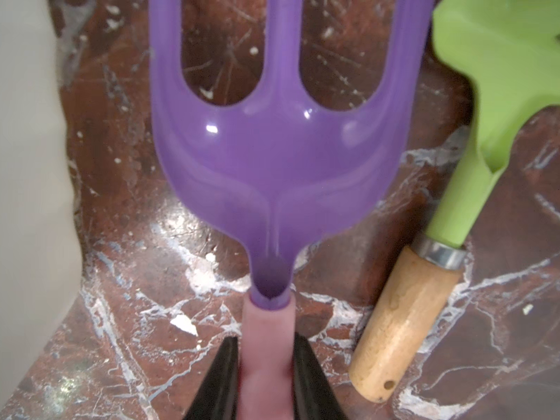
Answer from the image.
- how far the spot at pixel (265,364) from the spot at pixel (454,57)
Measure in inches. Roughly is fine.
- Roughly 5 in.
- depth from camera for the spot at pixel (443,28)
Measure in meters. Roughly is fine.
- Close to 0.08 m.
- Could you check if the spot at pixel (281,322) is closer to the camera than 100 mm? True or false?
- True
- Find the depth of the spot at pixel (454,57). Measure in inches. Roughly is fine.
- Looks like 3 in.
